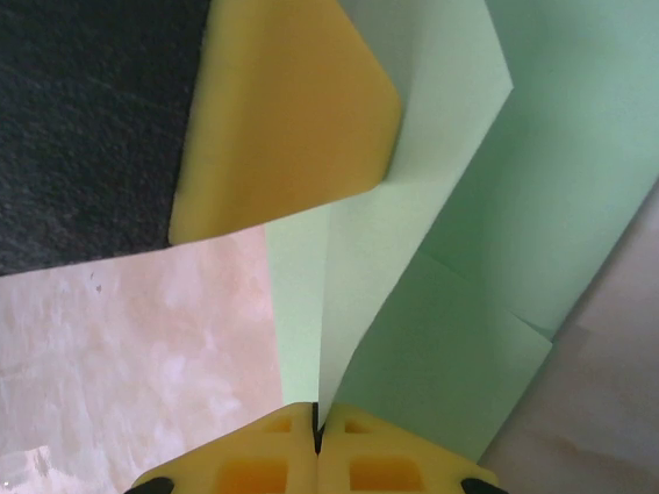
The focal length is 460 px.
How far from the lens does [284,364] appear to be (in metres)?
0.123

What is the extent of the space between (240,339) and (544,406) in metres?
0.085

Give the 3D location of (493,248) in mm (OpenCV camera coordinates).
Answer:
(32, 0, 90)

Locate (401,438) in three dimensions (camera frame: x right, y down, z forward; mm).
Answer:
(12, 32, 75)

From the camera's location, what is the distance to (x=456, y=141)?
75mm

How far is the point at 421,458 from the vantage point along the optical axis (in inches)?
2.71

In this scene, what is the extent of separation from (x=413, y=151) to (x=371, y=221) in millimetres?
15

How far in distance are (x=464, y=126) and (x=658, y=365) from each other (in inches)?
1.90

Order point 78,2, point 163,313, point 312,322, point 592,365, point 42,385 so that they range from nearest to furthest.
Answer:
point 78,2
point 592,365
point 312,322
point 163,313
point 42,385

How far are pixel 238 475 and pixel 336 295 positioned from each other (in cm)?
4.0

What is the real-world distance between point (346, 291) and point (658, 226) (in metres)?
0.055

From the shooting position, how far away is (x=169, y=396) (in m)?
0.157

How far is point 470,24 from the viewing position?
7.4 centimetres

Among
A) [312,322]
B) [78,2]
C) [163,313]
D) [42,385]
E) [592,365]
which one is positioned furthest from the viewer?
[42,385]

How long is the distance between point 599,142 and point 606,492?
5.8cm

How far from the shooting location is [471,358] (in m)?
0.091

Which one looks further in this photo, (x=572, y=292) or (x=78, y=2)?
(x=572, y=292)

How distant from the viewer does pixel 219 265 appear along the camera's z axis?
0.145 meters

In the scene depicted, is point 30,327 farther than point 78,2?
Yes

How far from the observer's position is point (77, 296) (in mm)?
215

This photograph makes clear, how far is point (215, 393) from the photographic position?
141 mm

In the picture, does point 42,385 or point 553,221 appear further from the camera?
point 42,385

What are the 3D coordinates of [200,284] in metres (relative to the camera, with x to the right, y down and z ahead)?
(-0.043, 0.012, 0.151)
